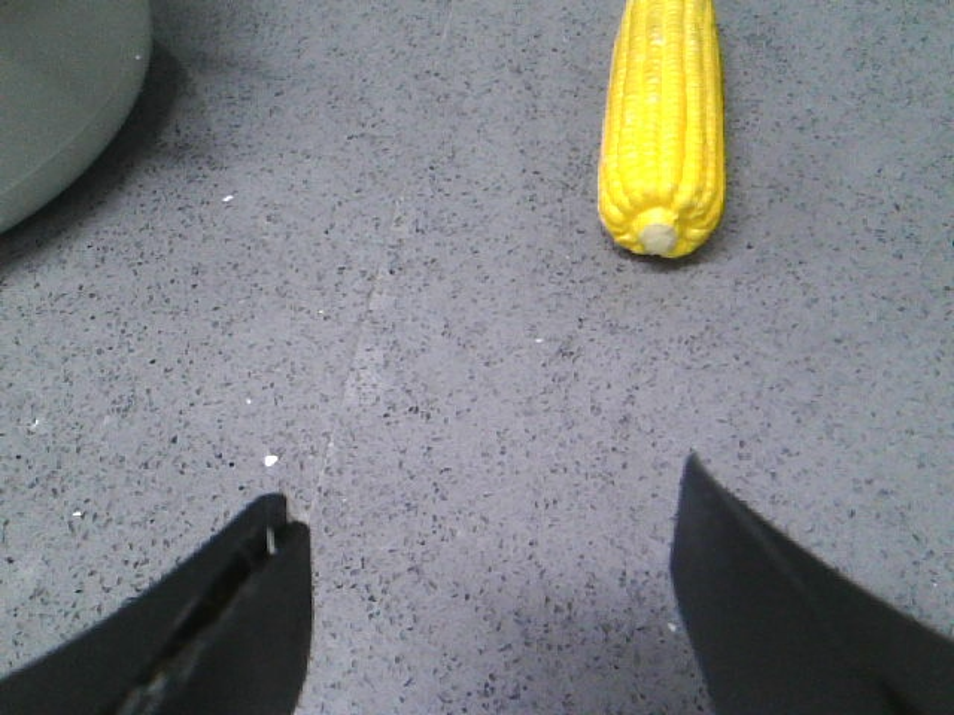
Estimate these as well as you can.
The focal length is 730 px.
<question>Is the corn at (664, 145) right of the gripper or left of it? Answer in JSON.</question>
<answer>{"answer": "right"}</answer>
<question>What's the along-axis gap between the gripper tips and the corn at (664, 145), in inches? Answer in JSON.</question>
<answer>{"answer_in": 7.5}</answer>
